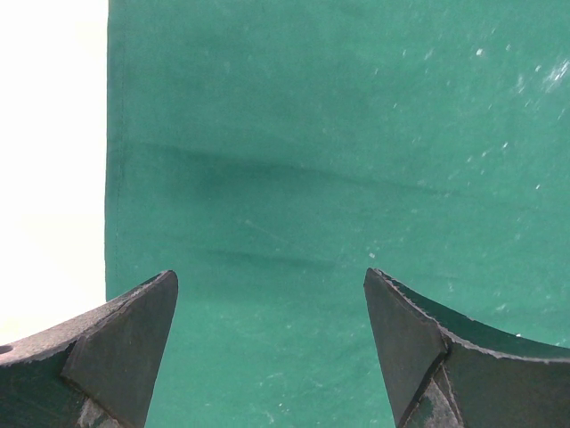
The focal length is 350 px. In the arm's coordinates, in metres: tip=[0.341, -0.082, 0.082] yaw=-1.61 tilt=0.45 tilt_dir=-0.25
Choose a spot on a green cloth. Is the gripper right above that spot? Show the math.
Green cloth: at (299, 144)
Where the gripper would land: (264, 215)
Gap right in the picture: about 0.020 m
Gap up in the picture: about 0.042 m
Picture right, in the arm's axes = (cos(yaw), sin(yaw)) = (cos(-1.61), sin(-1.61)) = (-0.039, -0.999)
Picture up, in the arm's axes = (-sin(yaw), cos(yaw)) = (0.999, -0.039)
Move = gap right * picture right + gap up * picture up = 0.020 * (-0.039, -0.999) + 0.042 * (0.999, -0.039) = (0.041, -0.022) m
New position = tip + move = (0.341, -0.082) + (0.041, -0.022) = (0.382, -0.104) m
Distance to move = sqrt(0.041^2 + (-0.022)^2) = 0.047 m
Lined up (within 0.02 m)? 0.047 >= 0.02, so no
